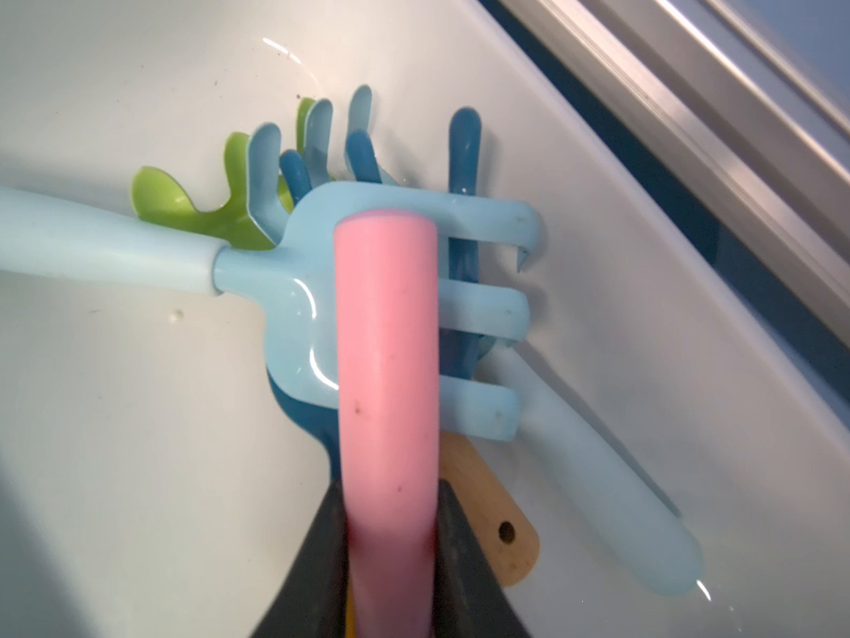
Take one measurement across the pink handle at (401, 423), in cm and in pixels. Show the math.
Real size ≈ 2.1 cm
Edges: (339, 425), (439, 423)
Size in the image = √((439 − 339)² + (425 − 423)²) = 100 px
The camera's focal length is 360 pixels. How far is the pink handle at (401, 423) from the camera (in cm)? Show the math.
Distance = focal length × real size / size in the image = 360 × 2.1 / 100 = 7.6 cm
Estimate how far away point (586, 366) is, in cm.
14.3
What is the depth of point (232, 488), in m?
0.11
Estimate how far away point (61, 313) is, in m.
0.11
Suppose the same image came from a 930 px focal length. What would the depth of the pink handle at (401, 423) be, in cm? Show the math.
Distance = focal length × real size / size in the image = 930 × 2.1 / 100 = 19.5 cm
